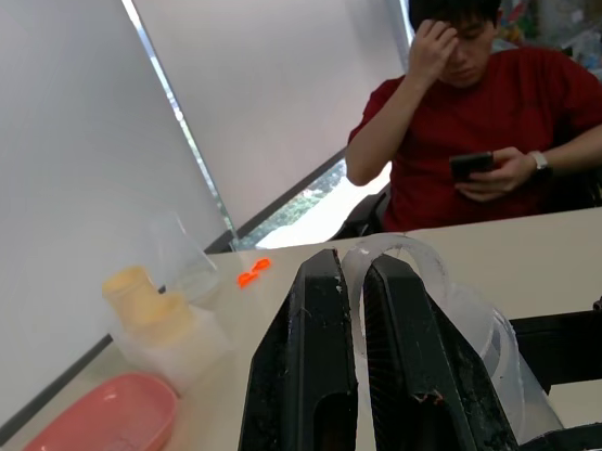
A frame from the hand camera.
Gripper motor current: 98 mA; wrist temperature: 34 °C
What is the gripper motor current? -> 98 mA
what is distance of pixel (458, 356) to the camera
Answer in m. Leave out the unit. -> 0.066
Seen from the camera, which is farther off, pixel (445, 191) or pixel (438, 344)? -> pixel (445, 191)
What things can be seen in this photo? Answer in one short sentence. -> A black gripper, clear plastic containers, a pink dish, a small orange object and a person with a phone are around a pale table.
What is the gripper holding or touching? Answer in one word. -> Cup
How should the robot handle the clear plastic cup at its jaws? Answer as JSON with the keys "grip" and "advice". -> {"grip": "gentle", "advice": "Hold the rim lightly so the thin plastic does not bend, and keep the cup upright."}
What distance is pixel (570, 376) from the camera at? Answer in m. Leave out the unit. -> 0.133
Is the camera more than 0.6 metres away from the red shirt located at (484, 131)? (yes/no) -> Yes
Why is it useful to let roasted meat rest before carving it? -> Resting helps the meat keep more of its juices when it is cut.
